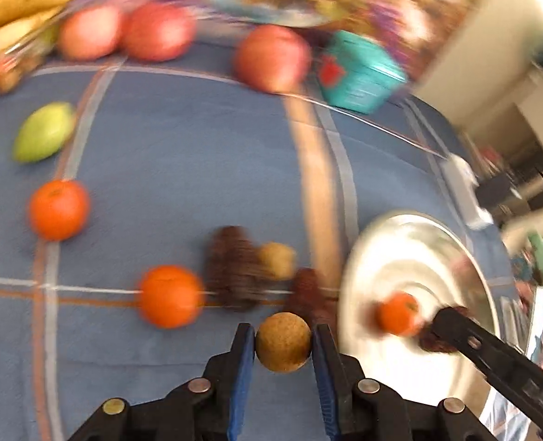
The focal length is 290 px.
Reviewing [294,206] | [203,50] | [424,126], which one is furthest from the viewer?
[424,126]

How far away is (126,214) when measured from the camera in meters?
0.180

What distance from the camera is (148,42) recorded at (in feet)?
0.764

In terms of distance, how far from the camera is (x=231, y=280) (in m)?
0.160

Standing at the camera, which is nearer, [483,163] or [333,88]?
[333,88]

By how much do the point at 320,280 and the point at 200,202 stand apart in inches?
4.22

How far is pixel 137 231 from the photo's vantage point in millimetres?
178

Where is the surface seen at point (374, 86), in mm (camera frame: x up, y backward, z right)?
(171, -313, 125)

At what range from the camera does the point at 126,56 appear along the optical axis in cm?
25.2

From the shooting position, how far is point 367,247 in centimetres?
20.5

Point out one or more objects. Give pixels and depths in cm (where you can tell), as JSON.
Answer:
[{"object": "silver plate", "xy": [450, 255], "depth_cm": 27.1}, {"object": "teal box", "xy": [360, 74], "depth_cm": 29.3}, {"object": "small round brown fruit", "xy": [282, 343], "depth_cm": 11.0}, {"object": "green fruit", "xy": [43, 132]}]

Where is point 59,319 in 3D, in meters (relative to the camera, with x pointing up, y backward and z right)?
(-0.055, -0.132, -0.132)

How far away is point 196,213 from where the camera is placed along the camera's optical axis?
0.199 metres

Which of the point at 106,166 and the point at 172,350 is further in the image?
the point at 106,166

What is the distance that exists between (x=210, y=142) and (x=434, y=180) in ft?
1.022

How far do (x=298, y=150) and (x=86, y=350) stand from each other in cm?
23.4

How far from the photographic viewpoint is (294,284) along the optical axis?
7.54 inches

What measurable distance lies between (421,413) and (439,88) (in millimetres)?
619
